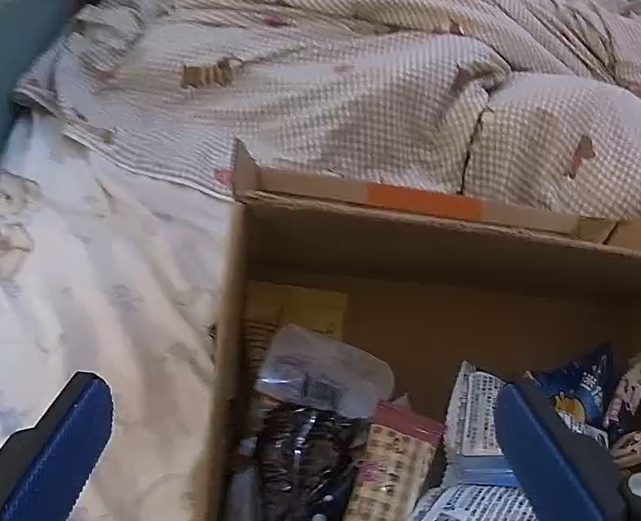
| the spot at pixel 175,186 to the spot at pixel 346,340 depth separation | 17.3 cm. |
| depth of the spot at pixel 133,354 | 32.7 cm. |
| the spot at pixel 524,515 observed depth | 18.2 cm. |
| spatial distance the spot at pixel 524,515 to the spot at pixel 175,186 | 40.3 cm. |
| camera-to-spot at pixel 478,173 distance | 47.0 cm. |
